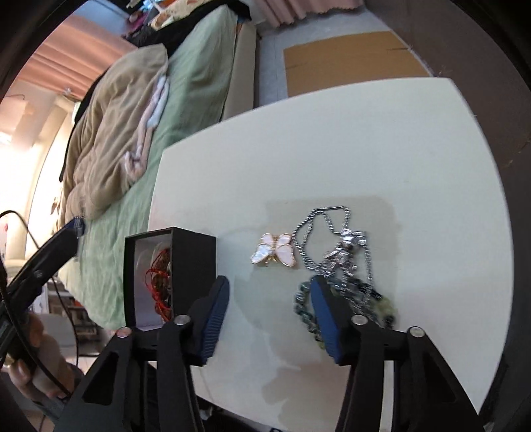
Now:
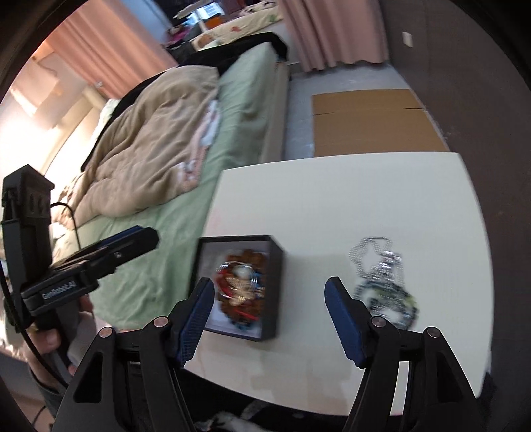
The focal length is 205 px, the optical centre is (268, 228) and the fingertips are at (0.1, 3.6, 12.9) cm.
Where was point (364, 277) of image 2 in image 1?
[311, 270]
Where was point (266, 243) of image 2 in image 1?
[171, 236]
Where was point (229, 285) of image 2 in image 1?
[156, 284]
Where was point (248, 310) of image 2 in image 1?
[165, 310]
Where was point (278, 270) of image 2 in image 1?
[209, 262]
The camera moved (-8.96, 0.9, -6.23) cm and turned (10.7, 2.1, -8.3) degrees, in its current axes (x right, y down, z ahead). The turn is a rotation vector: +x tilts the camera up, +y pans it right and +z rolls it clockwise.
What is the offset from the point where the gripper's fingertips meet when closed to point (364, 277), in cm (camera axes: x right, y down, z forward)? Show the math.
In image 1: (311, 270)
Lens distortion: too large to triangulate
Estimated depth ~ 21.4 cm
Right of the camera ~ 11.2 cm
Down from the camera ~ 5.7 cm
Offset = (right, down, depth) - fingertips = (11.2, 5.7, 21.4) - (0.1, 3.6, 12.9) = (11.1, 2.1, 8.5) cm
Between the fingers? no
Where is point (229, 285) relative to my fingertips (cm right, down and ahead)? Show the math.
In image 1: (156, 284)
Lens distortion: too large to triangulate
Estimated depth ~ 24.6 cm
Right of the camera ~ -4.9 cm
Down from the camera ~ 7.1 cm
Offset = (right, down, depth) - fingertips = (-4.9, 7.1, 24.6) - (0.1, 3.6, 12.9) = (-5.0, 3.5, 11.7) cm
Between the fingers? no
